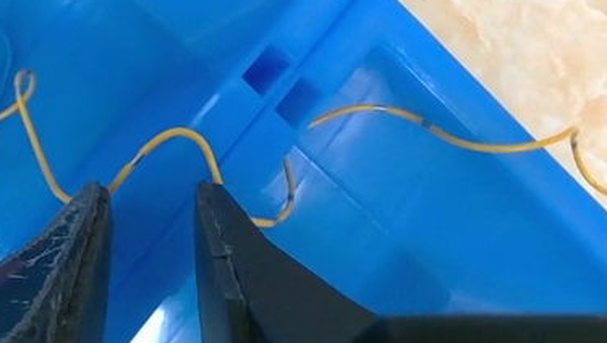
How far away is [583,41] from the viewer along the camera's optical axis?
343mm

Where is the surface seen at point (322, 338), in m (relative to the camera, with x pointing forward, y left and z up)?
(0.074, -0.002, -0.017)

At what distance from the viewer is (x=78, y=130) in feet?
0.81

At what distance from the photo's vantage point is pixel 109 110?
25.2 centimetres

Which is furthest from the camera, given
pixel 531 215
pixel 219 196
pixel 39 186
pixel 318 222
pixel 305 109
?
pixel 318 222

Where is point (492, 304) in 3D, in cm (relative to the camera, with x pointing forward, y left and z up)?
(28.5, -6.9, -4.9)

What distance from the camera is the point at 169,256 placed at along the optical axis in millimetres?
151

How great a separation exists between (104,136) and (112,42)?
1.41 inches

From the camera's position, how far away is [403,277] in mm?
304

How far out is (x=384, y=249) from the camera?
0.30 m

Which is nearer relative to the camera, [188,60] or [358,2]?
[358,2]

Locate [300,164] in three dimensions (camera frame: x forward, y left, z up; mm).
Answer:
(283, 2, 3)

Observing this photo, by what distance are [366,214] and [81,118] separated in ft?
0.40

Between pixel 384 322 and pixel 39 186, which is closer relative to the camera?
pixel 384 322

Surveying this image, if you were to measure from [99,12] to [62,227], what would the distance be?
0.16m

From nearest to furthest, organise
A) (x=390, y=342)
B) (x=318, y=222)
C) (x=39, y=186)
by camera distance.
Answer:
1. (x=390, y=342)
2. (x=39, y=186)
3. (x=318, y=222)

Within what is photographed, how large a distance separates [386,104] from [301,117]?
0.03 meters

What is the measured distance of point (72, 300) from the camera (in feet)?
0.29

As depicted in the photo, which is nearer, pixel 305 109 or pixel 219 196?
pixel 219 196

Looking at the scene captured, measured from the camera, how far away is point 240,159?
0.521ft

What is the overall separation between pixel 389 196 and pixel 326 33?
14.0 cm

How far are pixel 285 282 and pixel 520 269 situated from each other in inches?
6.43

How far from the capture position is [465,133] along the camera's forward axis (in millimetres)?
186
